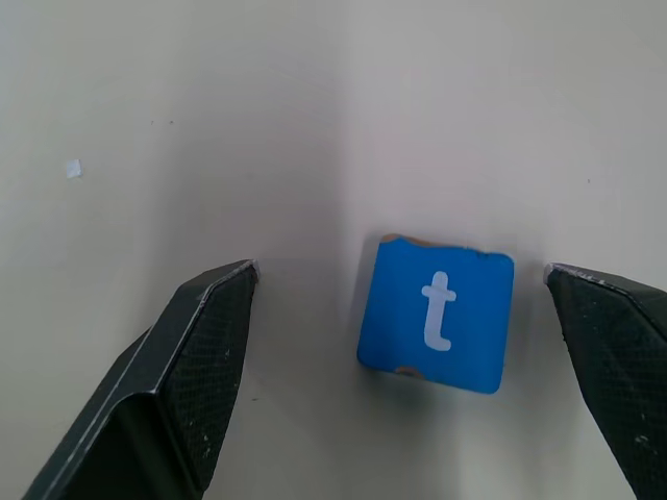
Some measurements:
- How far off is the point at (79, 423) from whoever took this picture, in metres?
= 0.055
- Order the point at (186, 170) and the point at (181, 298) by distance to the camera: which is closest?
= point at (181, 298)
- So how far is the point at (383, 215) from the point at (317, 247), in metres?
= 0.019
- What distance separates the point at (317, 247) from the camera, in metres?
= 0.107
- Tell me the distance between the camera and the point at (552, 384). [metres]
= 0.095
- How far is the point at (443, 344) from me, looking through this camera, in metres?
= 0.089
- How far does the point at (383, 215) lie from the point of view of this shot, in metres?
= 0.107
